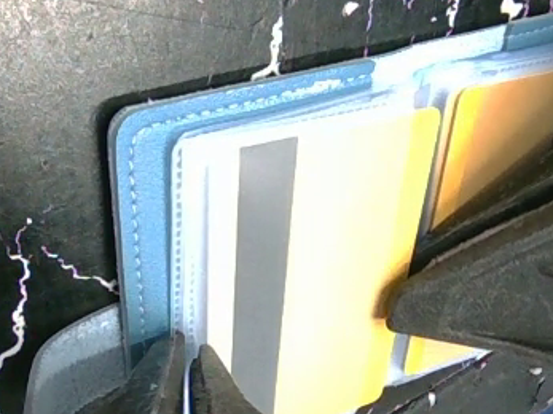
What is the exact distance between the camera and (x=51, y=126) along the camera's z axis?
0.113 meters

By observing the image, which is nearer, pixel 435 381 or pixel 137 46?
pixel 137 46

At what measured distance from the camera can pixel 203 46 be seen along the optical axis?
0.411 ft

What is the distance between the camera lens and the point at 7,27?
0.334ft

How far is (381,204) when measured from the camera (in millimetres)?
158

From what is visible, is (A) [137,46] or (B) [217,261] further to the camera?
(B) [217,261]

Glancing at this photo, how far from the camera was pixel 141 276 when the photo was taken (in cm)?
13.1

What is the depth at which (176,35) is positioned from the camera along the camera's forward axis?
12.1 centimetres

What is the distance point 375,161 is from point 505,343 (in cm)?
5.5

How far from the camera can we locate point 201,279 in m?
0.140

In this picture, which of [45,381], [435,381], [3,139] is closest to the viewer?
[3,139]

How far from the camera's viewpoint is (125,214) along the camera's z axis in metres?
0.124

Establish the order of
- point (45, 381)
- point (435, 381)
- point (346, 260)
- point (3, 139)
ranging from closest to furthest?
point (3, 139)
point (45, 381)
point (346, 260)
point (435, 381)

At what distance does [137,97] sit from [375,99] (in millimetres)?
52

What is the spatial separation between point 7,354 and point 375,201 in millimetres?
85

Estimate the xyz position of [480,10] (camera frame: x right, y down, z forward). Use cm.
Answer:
(4.6, -4.4, 16.8)

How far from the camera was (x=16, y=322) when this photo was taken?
124 mm

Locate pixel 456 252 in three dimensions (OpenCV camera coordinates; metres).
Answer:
(0.041, 0.011, 0.164)

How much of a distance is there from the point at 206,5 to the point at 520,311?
0.100 metres

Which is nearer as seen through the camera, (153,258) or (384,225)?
(153,258)

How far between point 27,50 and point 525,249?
0.364ft

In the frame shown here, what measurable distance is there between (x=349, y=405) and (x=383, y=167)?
0.230ft

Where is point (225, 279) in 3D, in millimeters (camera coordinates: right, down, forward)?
(-11, 15, 143)
